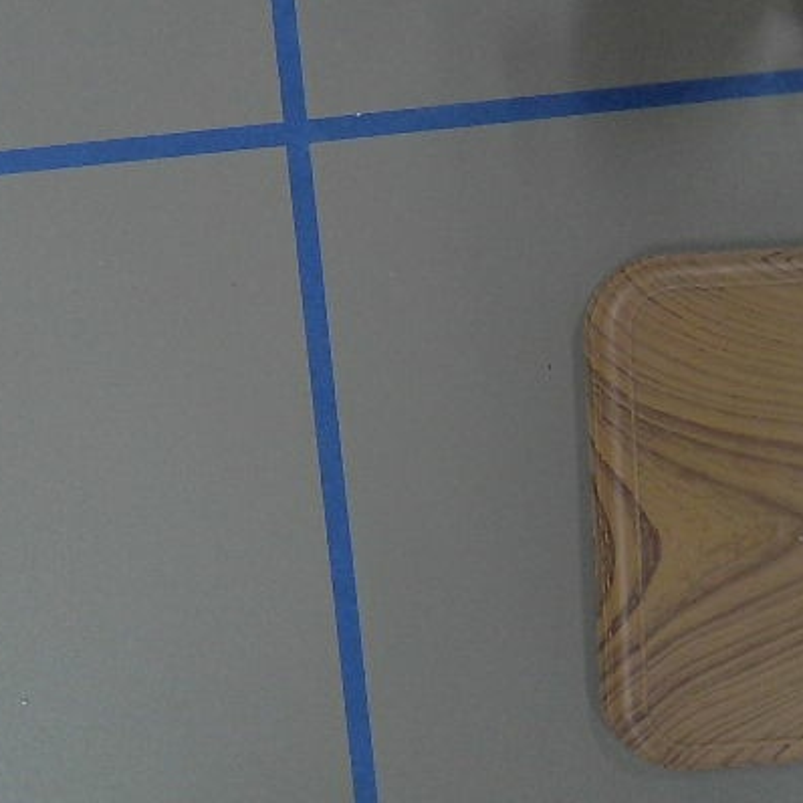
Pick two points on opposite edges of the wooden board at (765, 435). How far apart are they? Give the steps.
Actual size: about 22.0 cm
Opposite edges: (758, 250), (778, 760)
Apparent size = sqrt((778 - 758)^2 + (760 - 250)^2) = 510 px
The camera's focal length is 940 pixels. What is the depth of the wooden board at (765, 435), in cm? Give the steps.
Distance from the camera = focal length * actual size / apparent size = 940 * 22.0 / 510 = 40.5 cm
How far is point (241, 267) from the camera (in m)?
0.408
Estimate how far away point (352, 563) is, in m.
0.412
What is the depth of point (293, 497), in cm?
41.1
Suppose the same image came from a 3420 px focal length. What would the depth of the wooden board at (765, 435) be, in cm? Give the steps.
Distance from the camera = focal length * actual size / apparent size = 3420 * 22.0 / 510 = 147.5 cm
